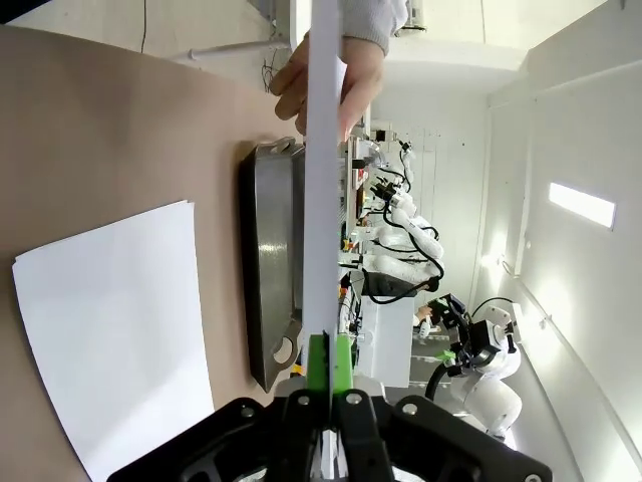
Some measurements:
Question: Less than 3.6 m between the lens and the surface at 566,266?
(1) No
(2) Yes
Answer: (2) Yes

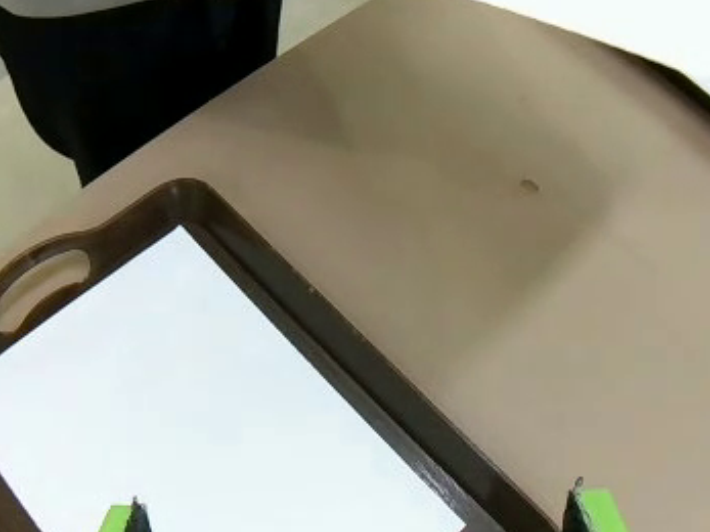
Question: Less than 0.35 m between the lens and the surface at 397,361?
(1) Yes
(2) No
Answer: (2) No

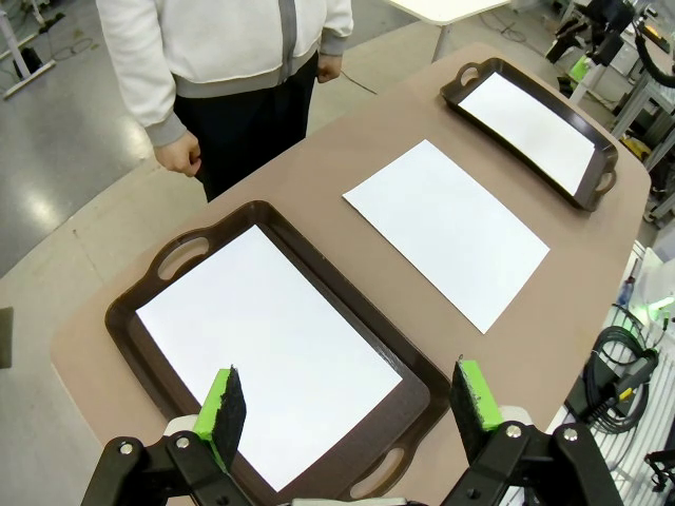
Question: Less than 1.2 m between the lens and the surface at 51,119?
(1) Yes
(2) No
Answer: (2) No

